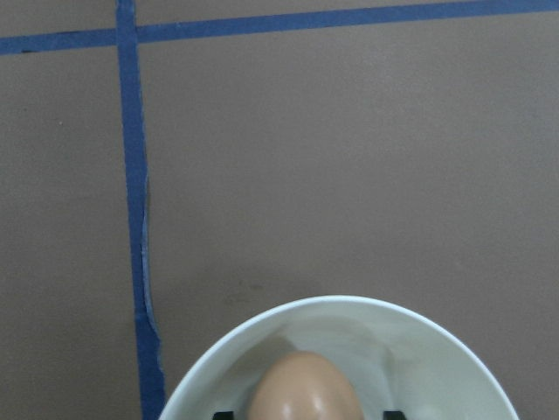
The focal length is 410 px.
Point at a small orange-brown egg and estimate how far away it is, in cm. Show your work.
Pixel: (306, 388)
Edges: (258, 385), (351, 385)
Span in pixels = 351 − 258 = 93 px
True span ≈ 3.6 cm
Depth = focal length × true span / span in pixels = 410 × 3.6 / 93 = 15.9 cm
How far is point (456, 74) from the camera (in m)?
0.216
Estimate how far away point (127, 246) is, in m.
0.181
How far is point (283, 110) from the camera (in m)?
0.203
